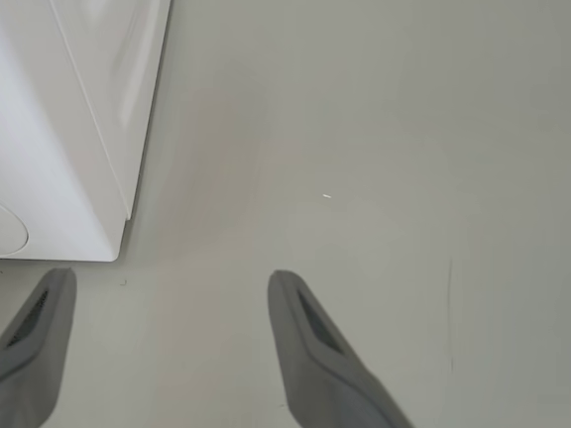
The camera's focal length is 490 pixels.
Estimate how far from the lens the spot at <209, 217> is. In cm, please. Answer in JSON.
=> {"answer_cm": 38.2}
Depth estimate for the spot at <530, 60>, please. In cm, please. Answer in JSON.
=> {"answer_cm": 48.5}
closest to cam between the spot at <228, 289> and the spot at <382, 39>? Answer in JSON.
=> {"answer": "spot at <228, 289>"}
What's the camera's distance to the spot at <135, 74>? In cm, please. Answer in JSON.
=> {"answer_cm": 36.2}
